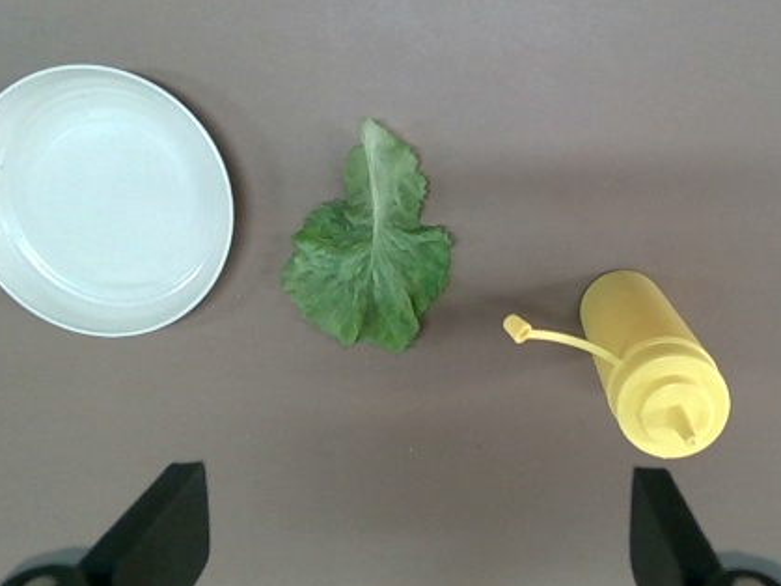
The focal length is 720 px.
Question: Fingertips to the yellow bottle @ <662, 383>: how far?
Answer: Roughly 0.245 meters.

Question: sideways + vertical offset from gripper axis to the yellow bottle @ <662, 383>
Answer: Right 0.112 meters, down 0.050 meters.

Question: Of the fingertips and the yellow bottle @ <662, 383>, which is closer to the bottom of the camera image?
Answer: The fingertips.

